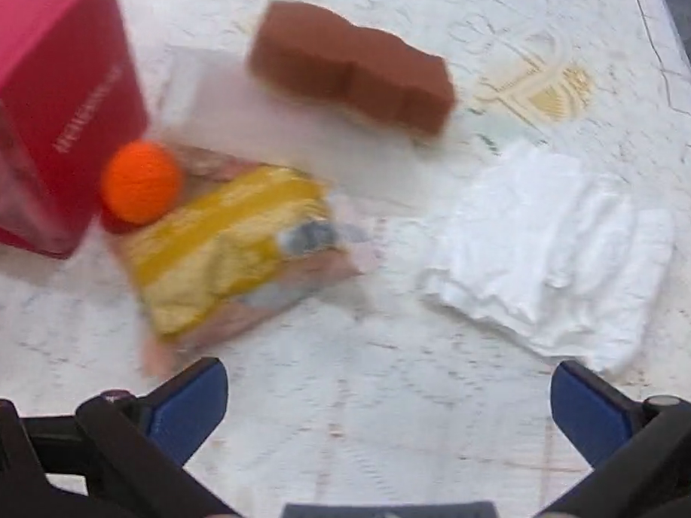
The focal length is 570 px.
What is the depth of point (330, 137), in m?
0.296
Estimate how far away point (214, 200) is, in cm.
26.0
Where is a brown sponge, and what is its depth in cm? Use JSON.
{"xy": [310, 53], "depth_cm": 28.0}
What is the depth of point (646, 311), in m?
0.264
